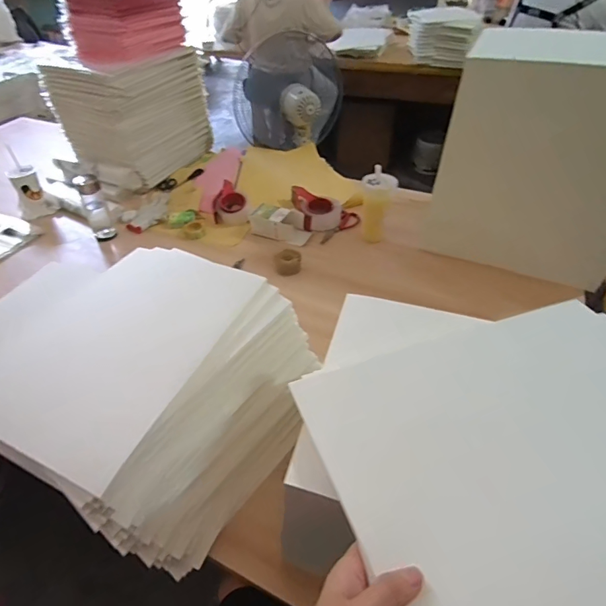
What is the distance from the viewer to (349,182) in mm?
1487

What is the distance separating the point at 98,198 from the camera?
1190 millimetres

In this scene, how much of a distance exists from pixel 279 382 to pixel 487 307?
1.982 feet

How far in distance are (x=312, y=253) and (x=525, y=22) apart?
1495mm

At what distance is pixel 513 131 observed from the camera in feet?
3.205

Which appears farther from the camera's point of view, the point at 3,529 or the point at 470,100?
the point at 3,529

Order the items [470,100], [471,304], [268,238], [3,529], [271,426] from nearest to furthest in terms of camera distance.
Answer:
[271,426] < [470,100] < [471,304] < [268,238] < [3,529]

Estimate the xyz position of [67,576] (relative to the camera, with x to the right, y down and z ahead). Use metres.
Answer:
(-0.735, 0.850, 1.271)

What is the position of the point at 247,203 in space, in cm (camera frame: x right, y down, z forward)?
(-17.4, -30.7, 127.4)

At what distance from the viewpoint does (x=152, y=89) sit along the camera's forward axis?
1.240 metres

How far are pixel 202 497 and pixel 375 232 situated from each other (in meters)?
0.818

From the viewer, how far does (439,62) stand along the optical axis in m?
2.409

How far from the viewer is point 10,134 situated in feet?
5.366

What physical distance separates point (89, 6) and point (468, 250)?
49.59 inches

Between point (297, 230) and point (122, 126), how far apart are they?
60.6cm

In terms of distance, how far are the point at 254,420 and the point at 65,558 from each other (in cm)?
111.1

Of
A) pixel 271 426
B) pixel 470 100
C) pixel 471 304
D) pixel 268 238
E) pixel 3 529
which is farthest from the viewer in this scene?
pixel 3 529

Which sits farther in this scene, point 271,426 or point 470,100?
point 470,100

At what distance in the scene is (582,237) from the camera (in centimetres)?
109.7

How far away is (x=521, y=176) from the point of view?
106.2 cm

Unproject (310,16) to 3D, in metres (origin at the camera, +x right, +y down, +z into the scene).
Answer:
(0.032, -1.392, 2.021)

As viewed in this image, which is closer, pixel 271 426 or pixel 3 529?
pixel 271 426

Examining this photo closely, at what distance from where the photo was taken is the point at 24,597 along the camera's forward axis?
4.096 feet
